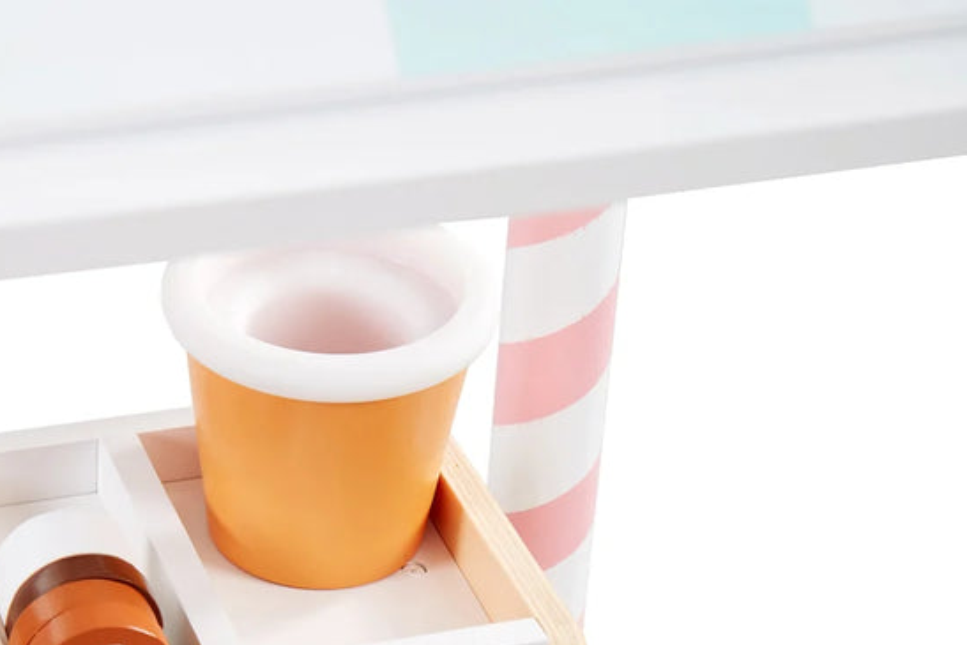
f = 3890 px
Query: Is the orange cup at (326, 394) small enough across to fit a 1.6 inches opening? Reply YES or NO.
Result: NO.
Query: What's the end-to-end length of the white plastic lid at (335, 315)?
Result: Around 3 inches.
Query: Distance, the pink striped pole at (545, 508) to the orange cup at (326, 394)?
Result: Around 7 inches.
